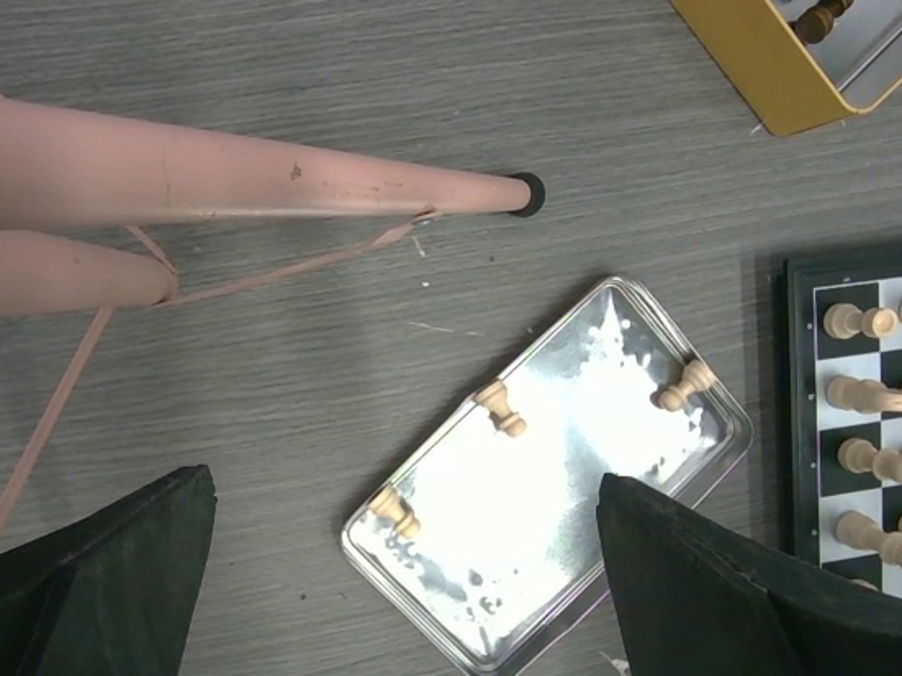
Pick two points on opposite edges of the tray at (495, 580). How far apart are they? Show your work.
Actual size ≈ 19.6 cm
Edge pixels: (413, 620), (689, 344)
Apparent size = √((689 − 413)² + (620 − 344)²) = 390 px
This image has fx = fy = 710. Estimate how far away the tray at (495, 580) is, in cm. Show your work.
Distance from the camera = focal length × actual size ÷ apparent size = 710 × 19.6 ÷ 390 = 35.7 cm
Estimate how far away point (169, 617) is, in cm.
12.2
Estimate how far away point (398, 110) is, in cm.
32.3
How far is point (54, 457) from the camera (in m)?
0.322
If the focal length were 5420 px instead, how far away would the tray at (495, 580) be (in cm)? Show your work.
Distance from the camera = focal length × actual size ÷ apparent size = 5420 × 19.6 ÷ 390 = 272.4 cm
